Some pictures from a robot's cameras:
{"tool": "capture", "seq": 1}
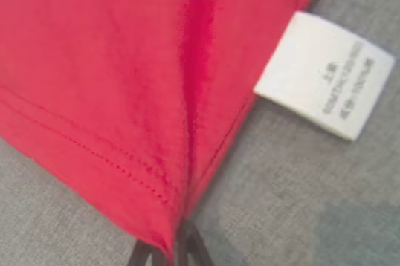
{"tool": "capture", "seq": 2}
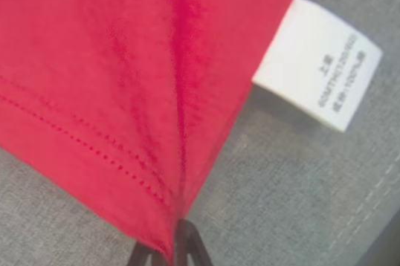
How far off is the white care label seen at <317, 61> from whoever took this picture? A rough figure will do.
Roughly 10 cm from the viewpoint.
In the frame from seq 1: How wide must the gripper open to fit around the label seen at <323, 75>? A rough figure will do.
It's about 3 cm across.
